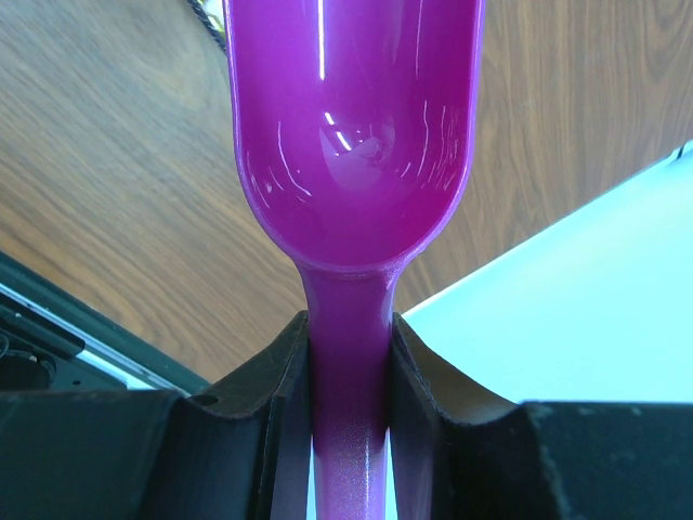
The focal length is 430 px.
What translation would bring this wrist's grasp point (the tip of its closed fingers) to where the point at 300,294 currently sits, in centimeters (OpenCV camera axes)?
(-5.3, 0.9, 27.8)

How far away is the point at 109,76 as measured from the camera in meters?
0.247

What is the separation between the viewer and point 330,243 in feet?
0.348

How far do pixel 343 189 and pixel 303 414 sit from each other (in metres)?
0.057

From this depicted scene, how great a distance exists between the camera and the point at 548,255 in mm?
566

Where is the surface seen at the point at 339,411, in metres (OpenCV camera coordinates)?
(-0.004, 0.039, 0.116)

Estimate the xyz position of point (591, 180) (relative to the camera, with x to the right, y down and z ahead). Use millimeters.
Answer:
(274, -100, 490)

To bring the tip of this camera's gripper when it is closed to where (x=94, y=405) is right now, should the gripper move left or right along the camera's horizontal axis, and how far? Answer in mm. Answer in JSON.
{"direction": "left", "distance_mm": 19}

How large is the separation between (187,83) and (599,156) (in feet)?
1.399

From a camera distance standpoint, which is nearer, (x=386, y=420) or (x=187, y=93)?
(x=386, y=420)

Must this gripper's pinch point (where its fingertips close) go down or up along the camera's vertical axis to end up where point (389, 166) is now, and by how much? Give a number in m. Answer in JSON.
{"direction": "up", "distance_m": 0.044}

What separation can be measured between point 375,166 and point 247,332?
0.355m

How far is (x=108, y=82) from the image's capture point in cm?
24.9

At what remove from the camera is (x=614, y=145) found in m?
0.465

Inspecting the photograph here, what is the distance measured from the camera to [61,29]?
8.87 inches

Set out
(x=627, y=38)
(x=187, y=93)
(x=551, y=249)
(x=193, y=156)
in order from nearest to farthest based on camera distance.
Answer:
(x=187, y=93)
(x=193, y=156)
(x=627, y=38)
(x=551, y=249)

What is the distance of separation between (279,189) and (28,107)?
0.226 metres

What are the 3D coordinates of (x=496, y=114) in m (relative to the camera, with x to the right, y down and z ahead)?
(0.125, -0.134, 0.374)

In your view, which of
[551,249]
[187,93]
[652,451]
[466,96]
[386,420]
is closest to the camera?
[652,451]

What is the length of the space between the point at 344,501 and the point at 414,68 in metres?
0.120

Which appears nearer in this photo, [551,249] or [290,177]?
[290,177]

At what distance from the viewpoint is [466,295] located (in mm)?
565

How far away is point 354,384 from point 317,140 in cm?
6.5

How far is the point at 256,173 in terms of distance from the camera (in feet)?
0.352

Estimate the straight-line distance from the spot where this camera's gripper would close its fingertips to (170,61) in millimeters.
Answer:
207

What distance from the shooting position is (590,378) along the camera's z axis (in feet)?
1.506

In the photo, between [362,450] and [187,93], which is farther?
[187,93]
